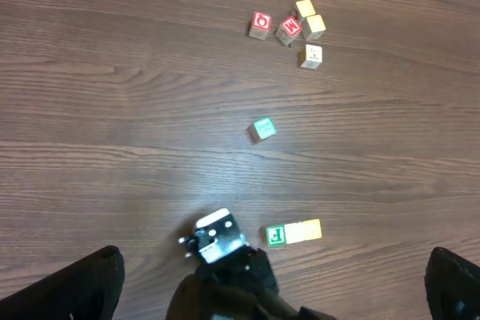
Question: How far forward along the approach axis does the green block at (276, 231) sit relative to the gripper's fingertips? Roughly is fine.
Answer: It's 28 centimeters.

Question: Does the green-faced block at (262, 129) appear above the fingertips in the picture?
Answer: Yes.

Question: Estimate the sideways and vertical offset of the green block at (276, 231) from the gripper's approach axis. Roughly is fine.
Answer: The gripper should go 1 centimeter right and 22 centimeters down.

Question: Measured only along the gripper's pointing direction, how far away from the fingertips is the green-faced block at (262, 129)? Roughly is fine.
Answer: The green-faced block at (262, 129) is 37 centimeters ahead.

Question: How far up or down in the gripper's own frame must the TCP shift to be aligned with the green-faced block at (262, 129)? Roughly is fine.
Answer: It's 9 centimeters down.

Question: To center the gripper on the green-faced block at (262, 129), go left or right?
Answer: For the green-faced block at (262, 129), it's left.

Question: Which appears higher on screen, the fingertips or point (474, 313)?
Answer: In the photo, the fingertips appear higher than point (474, 313).

